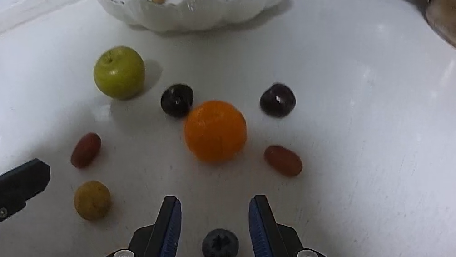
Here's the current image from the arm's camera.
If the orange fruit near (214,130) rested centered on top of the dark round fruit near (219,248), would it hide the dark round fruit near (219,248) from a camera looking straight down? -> Yes
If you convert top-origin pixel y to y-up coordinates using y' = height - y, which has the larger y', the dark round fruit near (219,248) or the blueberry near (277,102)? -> The blueberry
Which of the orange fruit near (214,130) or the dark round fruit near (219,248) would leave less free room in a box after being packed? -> The orange fruit
